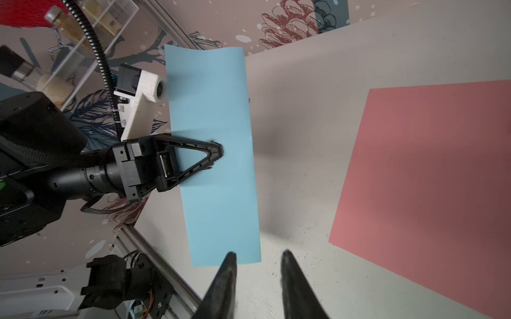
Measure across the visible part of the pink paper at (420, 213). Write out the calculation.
Actual size ≈ 29.3 cm
Edge pixels: (420, 86), (420, 284)
Size in pixels = 284 − 86 = 198 px
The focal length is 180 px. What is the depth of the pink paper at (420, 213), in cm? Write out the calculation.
Distance from the camera = focal length × actual size ÷ size in pixels = 180 × 29.3 ÷ 198 = 26.6 cm
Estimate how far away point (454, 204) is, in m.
0.238
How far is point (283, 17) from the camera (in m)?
0.566
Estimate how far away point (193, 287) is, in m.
0.407
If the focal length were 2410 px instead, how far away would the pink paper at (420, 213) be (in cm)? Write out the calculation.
Distance from the camera = focal length × actual size ÷ size in pixels = 2410 × 29.3 ÷ 198 = 356.6 cm
